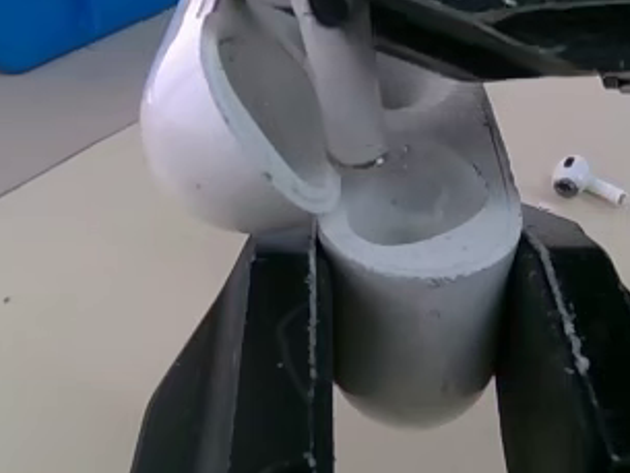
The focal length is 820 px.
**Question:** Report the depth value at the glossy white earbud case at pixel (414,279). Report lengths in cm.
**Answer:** Roughly 7.2 cm.

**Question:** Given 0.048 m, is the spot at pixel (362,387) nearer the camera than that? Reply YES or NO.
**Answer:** NO

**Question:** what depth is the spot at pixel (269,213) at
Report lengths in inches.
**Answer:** Roughly 2.9 in from the viewpoint.

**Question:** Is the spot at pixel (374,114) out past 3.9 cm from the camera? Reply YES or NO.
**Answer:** YES

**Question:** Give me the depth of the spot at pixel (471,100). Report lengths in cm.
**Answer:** The depth is 9.5 cm.

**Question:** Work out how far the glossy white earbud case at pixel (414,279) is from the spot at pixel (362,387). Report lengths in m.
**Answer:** It comes to 0.017 m.

